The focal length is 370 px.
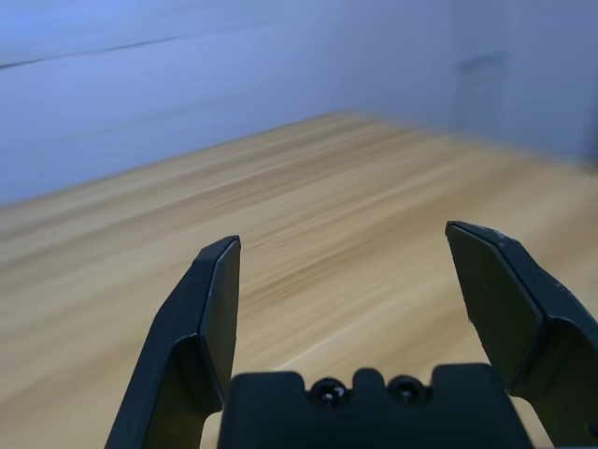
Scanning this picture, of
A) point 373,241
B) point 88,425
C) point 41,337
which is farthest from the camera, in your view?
point 373,241

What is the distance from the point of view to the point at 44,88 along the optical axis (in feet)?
2.386

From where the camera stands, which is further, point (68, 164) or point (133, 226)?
point (68, 164)

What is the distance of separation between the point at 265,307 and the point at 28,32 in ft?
2.279

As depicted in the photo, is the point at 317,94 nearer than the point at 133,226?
No

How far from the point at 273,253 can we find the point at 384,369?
243 mm

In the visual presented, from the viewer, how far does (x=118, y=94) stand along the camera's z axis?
31.11 inches

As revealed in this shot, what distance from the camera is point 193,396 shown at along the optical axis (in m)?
0.082

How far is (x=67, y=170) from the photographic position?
79.3 centimetres

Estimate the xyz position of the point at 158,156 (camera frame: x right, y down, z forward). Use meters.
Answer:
(-0.334, -0.163, 0.872)

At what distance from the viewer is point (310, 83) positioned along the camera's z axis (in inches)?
39.46

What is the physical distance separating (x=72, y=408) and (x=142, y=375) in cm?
35.4

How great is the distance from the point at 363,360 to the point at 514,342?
30.9 cm

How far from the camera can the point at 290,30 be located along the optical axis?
0.920 m

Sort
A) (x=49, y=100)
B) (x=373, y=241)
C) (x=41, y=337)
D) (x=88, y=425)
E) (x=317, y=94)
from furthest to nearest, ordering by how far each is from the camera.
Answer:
1. (x=317, y=94)
2. (x=49, y=100)
3. (x=373, y=241)
4. (x=41, y=337)
5. (x=88, y=425)

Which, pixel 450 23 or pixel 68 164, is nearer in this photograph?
pixel 68 164

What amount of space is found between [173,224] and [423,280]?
40.5cm

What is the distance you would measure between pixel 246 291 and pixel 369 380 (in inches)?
17.01

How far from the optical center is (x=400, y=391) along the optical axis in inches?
2.45

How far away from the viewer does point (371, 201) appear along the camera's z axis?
0.654 metres

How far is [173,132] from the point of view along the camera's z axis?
872 millimetres

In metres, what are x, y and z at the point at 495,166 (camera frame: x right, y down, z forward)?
(0.388, -0.118, 0.730)

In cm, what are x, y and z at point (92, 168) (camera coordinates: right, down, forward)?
(-46.0, -12.6, 81.5)
